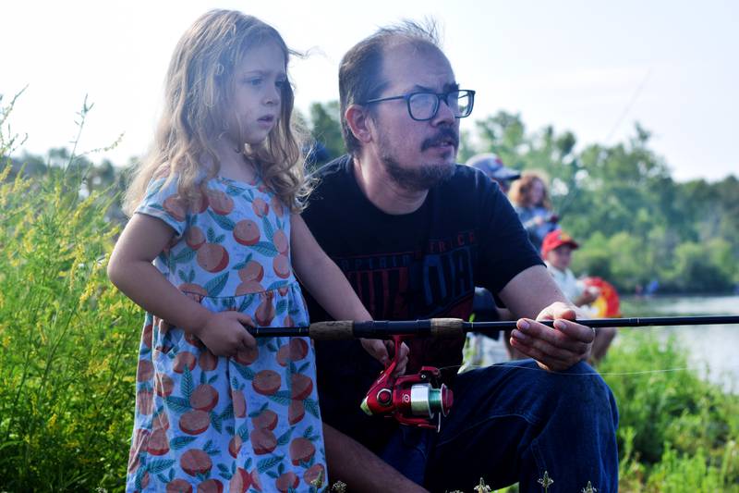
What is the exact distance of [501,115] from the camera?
1655 inches

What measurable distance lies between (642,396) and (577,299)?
3.09ft

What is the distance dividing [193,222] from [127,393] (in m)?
0.74

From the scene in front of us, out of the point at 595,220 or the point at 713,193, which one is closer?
the point at 595,220

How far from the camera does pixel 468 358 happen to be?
4.34m

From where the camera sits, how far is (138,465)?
91.7 inches

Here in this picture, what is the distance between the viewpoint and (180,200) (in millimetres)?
2311

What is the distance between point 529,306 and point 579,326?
1.93 ft

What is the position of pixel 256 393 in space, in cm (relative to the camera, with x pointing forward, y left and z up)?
(239, 29, -38)

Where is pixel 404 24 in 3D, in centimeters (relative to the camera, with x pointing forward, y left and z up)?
(325, -12, 78)

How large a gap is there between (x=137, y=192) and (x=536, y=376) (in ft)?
3.99

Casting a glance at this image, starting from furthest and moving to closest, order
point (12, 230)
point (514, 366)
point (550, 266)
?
point (550, 266), point (12, 230), point (514, 366)

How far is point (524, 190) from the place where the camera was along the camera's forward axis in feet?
24.0

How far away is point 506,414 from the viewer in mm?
2648

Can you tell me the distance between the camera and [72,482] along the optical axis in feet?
8.35

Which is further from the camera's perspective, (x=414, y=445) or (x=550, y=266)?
(x=550, y=266)

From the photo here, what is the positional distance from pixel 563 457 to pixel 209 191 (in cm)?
117

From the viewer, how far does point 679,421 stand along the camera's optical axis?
20.3 ft

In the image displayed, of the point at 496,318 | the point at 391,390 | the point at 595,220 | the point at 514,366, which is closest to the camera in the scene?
the point at 391,390

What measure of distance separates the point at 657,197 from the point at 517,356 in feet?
148

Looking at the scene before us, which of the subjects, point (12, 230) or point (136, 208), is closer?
point (136, 208)

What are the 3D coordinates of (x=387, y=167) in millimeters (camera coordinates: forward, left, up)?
(2941, -57, 249)

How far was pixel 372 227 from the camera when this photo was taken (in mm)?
2939
